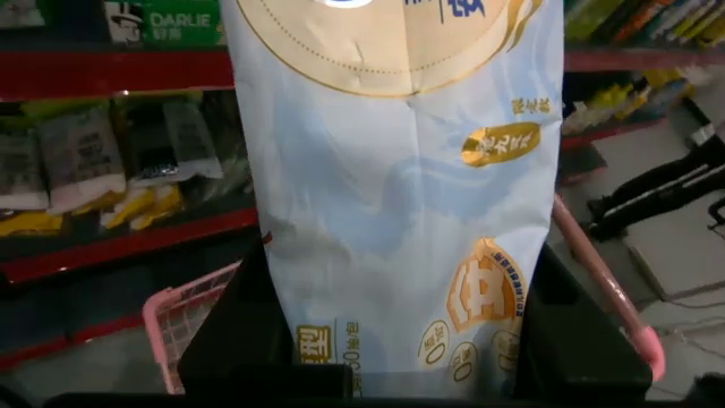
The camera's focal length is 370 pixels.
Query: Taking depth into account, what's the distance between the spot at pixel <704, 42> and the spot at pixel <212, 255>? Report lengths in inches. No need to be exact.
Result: 65 inches.
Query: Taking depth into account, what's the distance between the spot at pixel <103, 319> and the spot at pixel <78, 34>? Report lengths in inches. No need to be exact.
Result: 33 inches.
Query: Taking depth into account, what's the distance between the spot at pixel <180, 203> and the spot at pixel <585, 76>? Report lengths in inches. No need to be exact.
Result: 48 inches.
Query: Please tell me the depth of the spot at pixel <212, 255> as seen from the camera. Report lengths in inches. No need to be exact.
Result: 42 inches.
